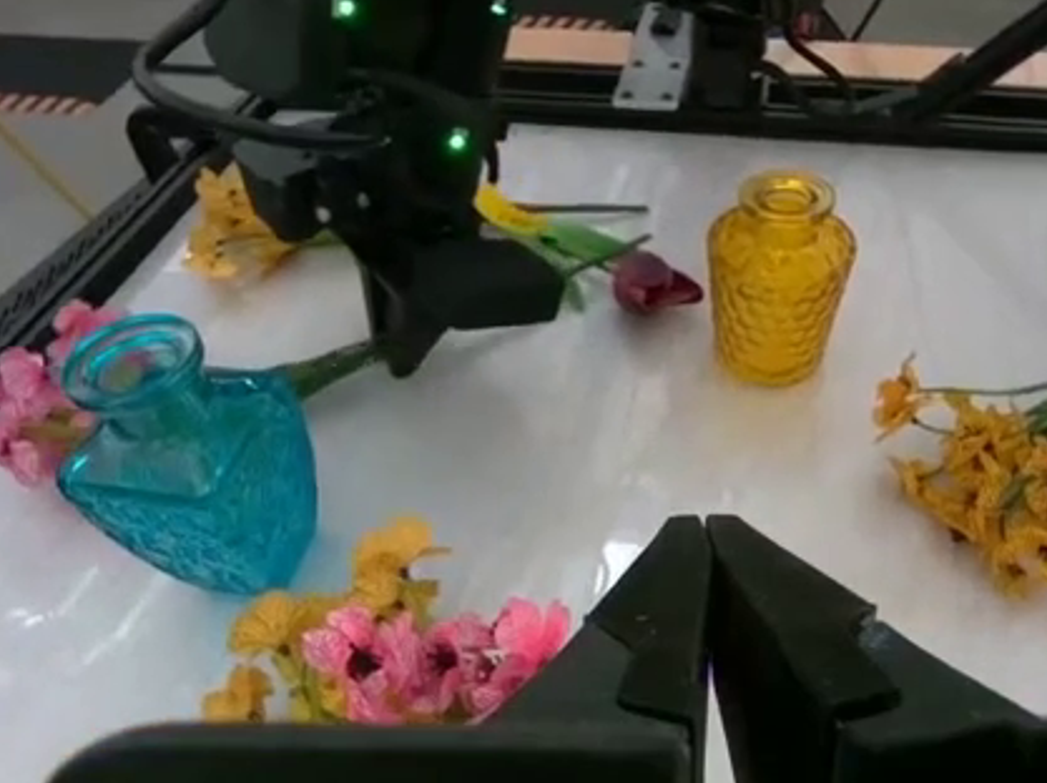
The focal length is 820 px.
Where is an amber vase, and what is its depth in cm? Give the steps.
Pixel: (782, 244)
Edge pixels: (782, 171), (782, 385)
Size in pixels = 385 − 171 = 214 px
Actual size ≈ 10.9 cm
Distance from the camera = focal length × actual size ÷ size in pixels = 820 × 10.9 ÷ 214 = 41.8 cm
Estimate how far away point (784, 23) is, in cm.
57.0
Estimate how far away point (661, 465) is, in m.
0.409
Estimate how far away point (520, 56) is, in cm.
70.0
